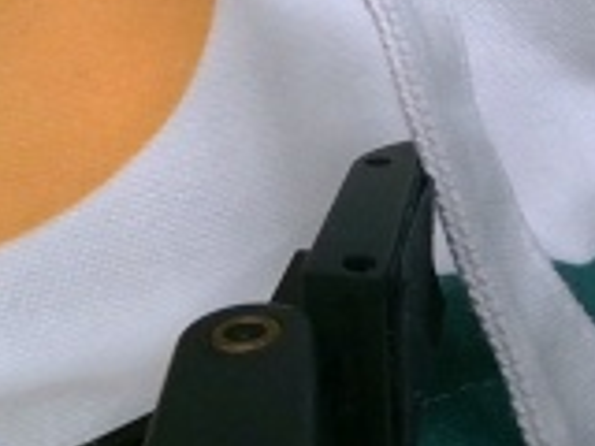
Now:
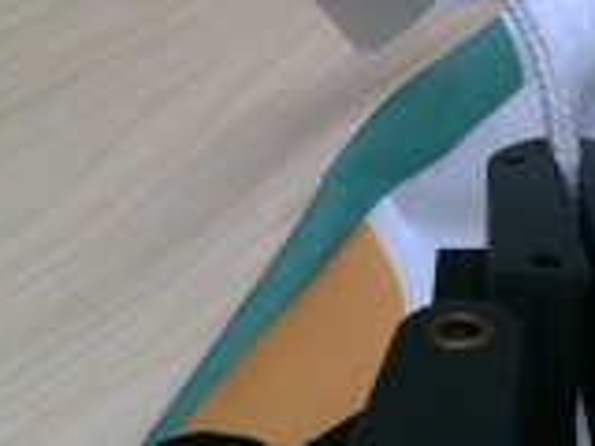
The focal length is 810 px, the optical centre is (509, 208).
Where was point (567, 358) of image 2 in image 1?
on the gripper
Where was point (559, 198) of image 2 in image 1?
on the gripper
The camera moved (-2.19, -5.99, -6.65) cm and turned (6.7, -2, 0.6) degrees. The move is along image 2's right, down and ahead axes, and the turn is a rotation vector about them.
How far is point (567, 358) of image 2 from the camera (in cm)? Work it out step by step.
Same point in image 1: it moves with the camera, so can't triangulate
Estimated depth ≈ 8.4 cm
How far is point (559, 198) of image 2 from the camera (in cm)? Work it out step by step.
Same point in image 1: it moves with the camera, so can't triangulate
Estimated depth ≈ 10.1 cm
